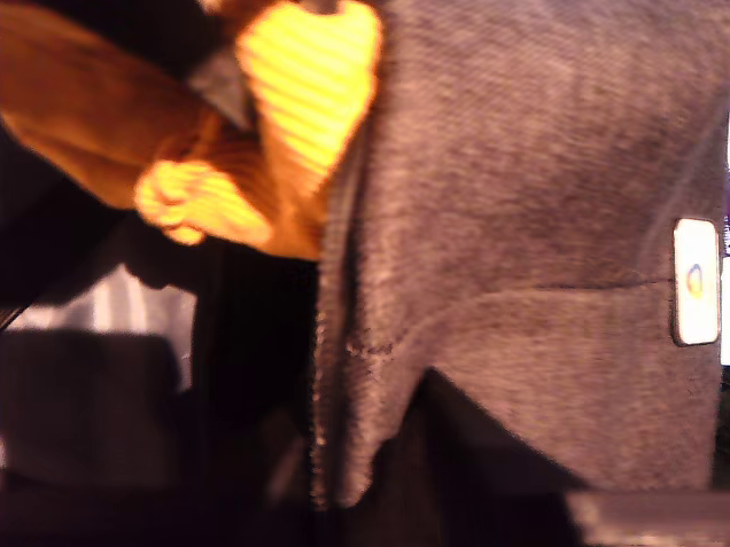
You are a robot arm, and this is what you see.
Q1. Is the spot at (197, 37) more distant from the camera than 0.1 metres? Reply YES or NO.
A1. NO.

